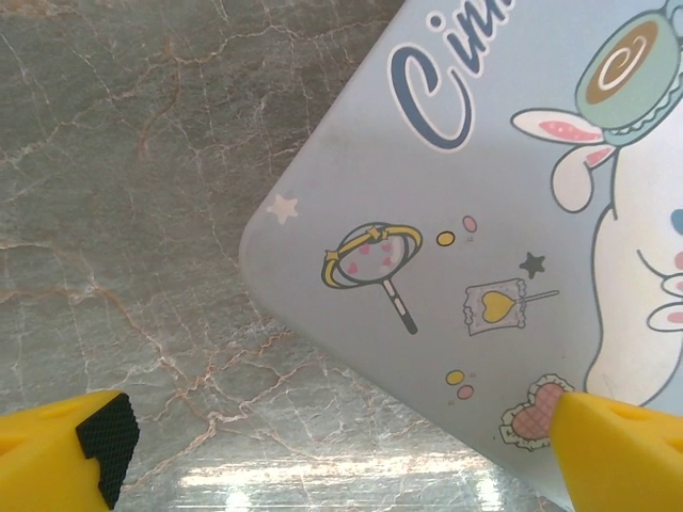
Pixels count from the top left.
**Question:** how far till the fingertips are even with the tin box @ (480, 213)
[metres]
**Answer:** 0.017 metres

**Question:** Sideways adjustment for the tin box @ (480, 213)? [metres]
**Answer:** 0.030 metres right

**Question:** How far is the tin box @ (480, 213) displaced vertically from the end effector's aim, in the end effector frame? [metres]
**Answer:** 0.041 metres up

